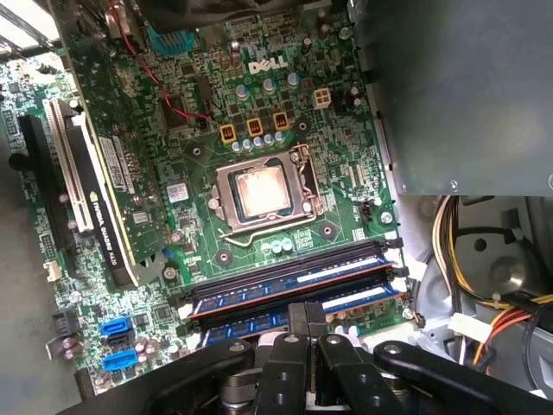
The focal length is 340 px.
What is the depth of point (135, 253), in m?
0.169
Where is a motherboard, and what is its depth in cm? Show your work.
Pixel: (225, 136)
Edges: (29, 206), (376, 136)
Size in pixels = sqrt((376 - 29)**2 + (206 - 136)**2) = 354 px
True size ~ 24.4 cm
Distance = focal length * true size / size in pixels = 340 * 24.4 / 354 = 23.4 cm
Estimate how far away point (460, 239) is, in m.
0.258
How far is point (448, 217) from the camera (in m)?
0.238
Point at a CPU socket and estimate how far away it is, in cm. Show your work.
Pixel: (265, 192)
Edges: (214, 212), (316, 183)
Size in pixels = sqrt((316 - 214)**2 + (212 - 183)**2) = 106 px
True size ~ 7.4 cm
Distance = focal length * true size / size in pixels = 340 * 7.4 / 106 = 23.7 cm
